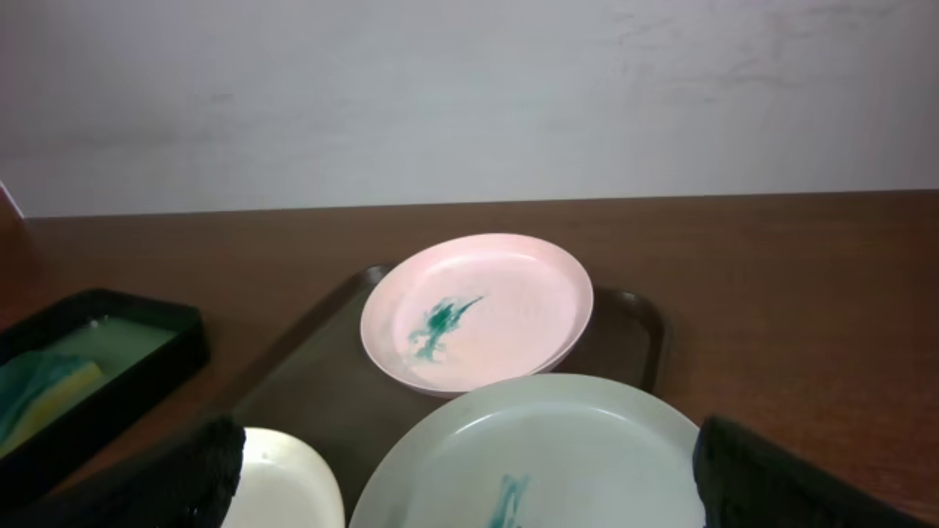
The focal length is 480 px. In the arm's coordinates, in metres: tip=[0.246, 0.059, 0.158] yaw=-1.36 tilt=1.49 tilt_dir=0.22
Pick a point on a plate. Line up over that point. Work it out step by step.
Plate: pixel (477, 310)
Where the gripper would land: below the picture
Error right in the picture ≈ -0.014 m
Error up in the picture ≈ 0.279 m
Picture right, in the arm's axes = (cos(yaw), sin(yaw)) = (cos(-1.36), sin(-1.36)) = (0.209, -0.978)
Picture up, in the arm's axes = (-sin(yaw), cos(yaw)) = (0.978, 0.209)
Move = error right × picture right + error up × picture up = -0.014 × (0.209, -0.978) + 0.279 × (0.978, 0.209) = (0.270, 0.072) m
Target = tip + move = (0.246, 0.059) + (0.270, 0.072) = (0.516, 0.131) m
Length of the move = √(0.270² + 0.072²) = 0.279 m
Lined up to begin with (within 0.02 m)? 0.279 ≥ 0.02, so no
